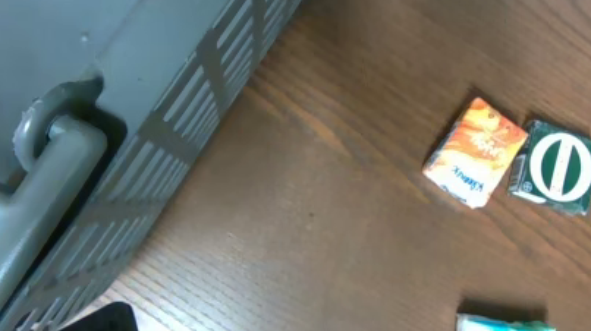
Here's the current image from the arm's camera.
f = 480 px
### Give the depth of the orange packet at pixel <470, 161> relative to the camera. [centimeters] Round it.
37 cm

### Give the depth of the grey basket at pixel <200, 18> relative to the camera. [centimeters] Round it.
18 cm

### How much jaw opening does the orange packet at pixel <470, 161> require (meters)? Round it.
0.05 m

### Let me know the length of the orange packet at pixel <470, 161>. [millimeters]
74 mm

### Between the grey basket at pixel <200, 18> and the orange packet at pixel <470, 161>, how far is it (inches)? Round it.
10 in

